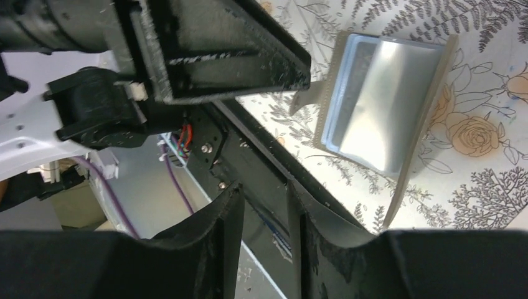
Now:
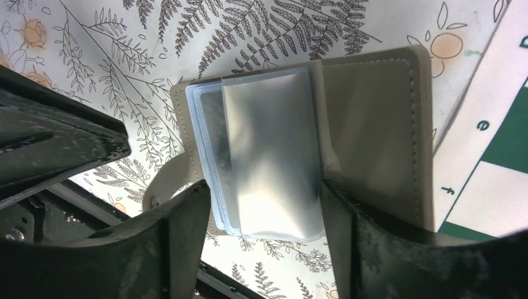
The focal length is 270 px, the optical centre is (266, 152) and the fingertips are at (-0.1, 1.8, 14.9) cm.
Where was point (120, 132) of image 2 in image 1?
[307, 65]
